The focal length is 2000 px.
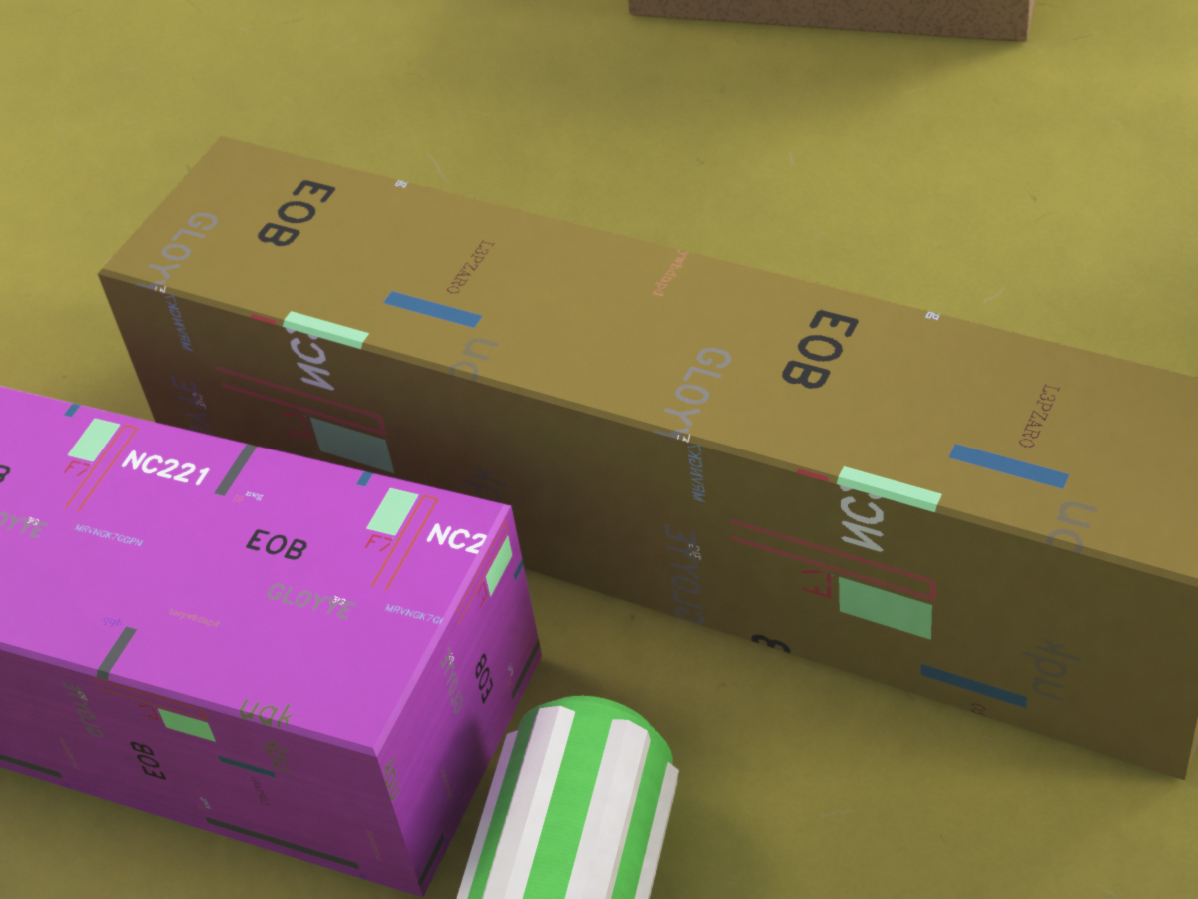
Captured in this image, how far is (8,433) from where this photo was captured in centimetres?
32.6

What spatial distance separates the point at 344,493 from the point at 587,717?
52 millimetres

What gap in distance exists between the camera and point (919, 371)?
0.996 feet

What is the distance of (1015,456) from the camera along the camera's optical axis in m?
0.290

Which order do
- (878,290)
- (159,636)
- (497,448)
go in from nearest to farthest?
(159,636), (497,448), (878,290)

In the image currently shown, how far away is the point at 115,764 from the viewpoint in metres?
0.311

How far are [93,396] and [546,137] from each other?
110mm

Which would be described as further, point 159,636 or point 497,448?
point 497,448

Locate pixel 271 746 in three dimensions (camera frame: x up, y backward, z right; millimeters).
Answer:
(-42, -286, -47)

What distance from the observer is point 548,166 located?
0.419 metres

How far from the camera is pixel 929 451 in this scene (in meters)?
0.292

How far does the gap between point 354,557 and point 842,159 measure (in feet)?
0.525

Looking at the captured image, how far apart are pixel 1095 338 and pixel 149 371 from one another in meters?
0.172

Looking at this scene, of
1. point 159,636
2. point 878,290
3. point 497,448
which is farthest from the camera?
point 878,290

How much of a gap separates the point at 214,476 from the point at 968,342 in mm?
119

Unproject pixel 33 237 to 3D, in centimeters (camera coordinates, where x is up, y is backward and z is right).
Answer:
(4.5, -42.1, -11.9)

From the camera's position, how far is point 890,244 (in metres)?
0.393

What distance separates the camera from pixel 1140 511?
28.1 centimetres

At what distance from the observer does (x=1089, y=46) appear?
1.403 feet

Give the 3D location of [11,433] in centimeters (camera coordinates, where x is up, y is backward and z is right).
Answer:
(0.3, -32.6, -9.5)

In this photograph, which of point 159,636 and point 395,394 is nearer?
point 159,636

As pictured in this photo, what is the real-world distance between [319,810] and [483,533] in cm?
4.7

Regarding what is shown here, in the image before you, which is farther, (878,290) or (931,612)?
(878,290)
